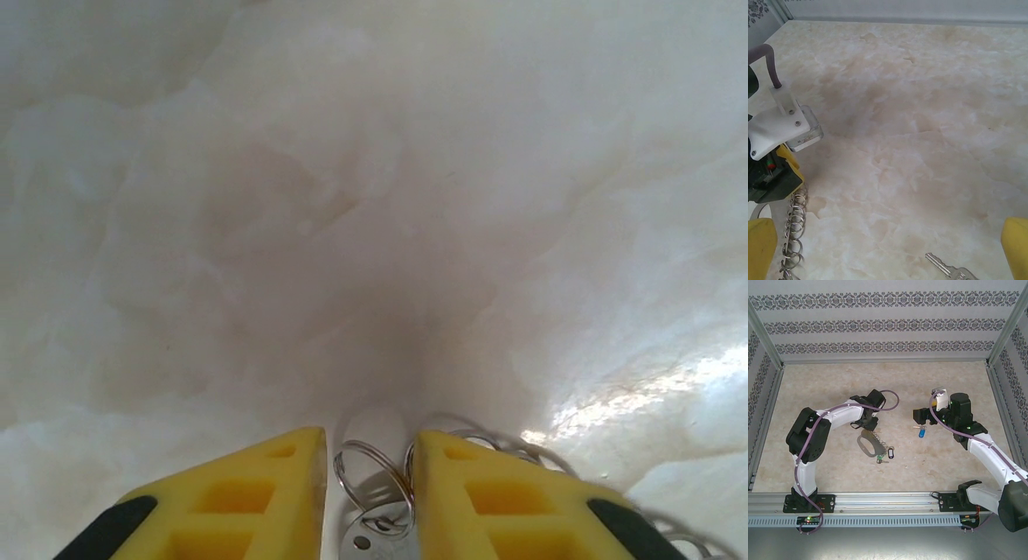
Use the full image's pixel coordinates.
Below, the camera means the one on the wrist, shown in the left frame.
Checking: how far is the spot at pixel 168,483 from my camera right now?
69 mm, roughly.
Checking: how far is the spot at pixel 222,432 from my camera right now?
114 mm, roughly.
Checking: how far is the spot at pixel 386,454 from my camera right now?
108 mm, roughly.
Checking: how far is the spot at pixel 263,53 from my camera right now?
92 mm, roughly.
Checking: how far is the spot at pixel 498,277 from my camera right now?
94 mm, roughly.
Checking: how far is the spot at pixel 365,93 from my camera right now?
90 mm, roughly.
